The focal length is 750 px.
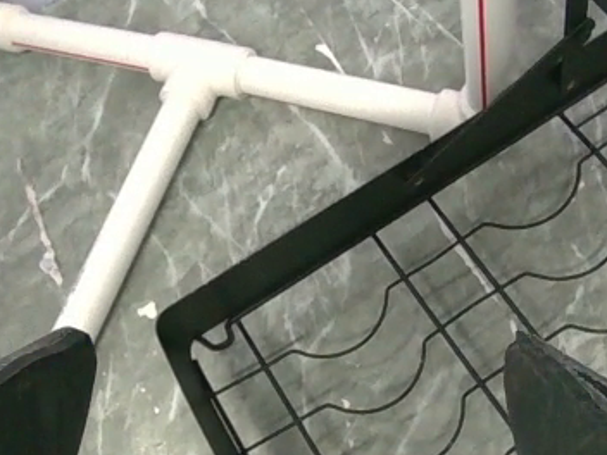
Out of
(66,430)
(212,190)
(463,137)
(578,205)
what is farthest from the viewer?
(212,190)

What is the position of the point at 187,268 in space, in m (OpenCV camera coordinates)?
(-0.072, 0.025, 0.463)

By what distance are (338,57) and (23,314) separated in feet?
0.865

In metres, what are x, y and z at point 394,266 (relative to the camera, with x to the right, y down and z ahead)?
(0.051, 0.022, 0.416)

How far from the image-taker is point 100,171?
50.6 cm

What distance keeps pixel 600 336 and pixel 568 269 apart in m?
0.041

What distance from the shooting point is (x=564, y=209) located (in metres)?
0.421

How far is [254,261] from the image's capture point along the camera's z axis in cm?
37.4

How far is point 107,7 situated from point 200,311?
0.288 metres

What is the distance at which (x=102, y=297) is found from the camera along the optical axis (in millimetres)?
445

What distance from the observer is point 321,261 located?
40.9cm

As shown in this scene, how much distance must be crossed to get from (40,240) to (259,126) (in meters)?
0.163

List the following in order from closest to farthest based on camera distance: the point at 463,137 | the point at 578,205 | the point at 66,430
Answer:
the point at 66,430
the point at 463,137
the point at 578,205

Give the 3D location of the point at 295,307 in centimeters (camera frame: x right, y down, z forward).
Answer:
(-0.4, 4.7, 43.6)

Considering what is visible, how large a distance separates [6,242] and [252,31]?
22.0 centimetres

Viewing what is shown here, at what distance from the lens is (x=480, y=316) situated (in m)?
0.408

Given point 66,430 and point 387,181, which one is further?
point 387,181

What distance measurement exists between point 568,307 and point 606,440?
325 millimetres

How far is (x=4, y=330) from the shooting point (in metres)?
0.475

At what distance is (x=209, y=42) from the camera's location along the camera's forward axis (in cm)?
49.2

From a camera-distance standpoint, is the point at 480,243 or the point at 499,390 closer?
the point at 499,390

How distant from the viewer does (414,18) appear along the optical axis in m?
0.498
